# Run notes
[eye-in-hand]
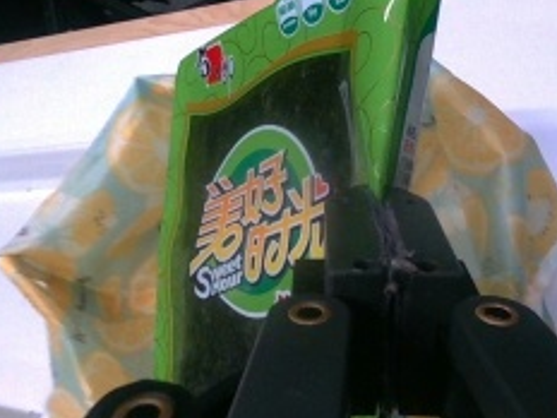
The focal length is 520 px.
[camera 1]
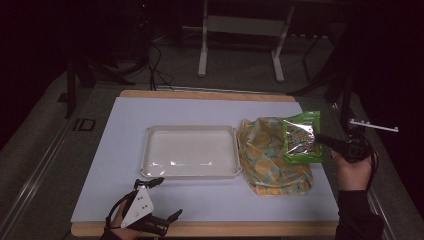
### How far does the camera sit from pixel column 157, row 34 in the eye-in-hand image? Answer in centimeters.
Looks like 56.4 cm.

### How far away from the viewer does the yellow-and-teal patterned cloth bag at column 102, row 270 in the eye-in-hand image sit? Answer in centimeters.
It's roughly 28.0 cm from the lens.

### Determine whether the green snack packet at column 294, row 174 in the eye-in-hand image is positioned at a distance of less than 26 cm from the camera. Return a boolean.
True

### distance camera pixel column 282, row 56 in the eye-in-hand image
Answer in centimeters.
Roughly 15.1 cm from the viewpoint.

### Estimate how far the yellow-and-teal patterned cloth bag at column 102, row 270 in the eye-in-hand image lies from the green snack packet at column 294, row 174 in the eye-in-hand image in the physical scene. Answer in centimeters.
Straight line: 17.4 cm.

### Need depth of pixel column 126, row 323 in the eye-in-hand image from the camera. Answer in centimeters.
Roughly 28.8 cm from the viewpoint.

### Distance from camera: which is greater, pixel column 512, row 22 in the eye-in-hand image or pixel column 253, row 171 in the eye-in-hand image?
It's pixel column 512, row 22 in the eye-in-hand image.

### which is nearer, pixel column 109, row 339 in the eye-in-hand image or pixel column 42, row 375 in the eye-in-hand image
Pixel column 109, row 339 in the eye-in-hand image, by the look of it.

